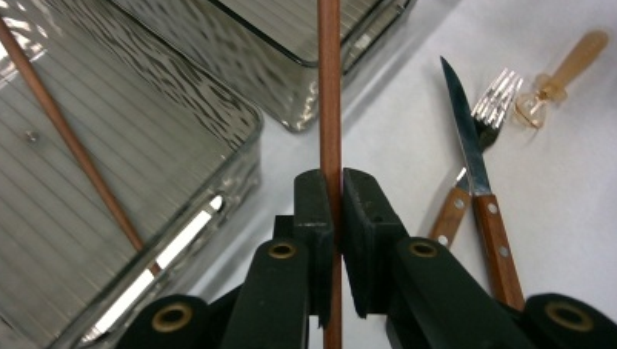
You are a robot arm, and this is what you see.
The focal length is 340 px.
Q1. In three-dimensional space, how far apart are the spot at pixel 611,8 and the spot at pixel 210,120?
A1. 37.2 cm

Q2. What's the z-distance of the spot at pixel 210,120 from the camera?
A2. 20.1 cm

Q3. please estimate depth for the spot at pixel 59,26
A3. 23.7 cm

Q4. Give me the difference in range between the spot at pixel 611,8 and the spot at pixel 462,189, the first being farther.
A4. 8.9 cm

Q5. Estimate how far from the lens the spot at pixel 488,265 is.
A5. 20.9 cm

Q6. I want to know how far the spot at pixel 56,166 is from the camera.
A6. 20.3 cm

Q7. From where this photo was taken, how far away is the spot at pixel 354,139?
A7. 23.5 cm

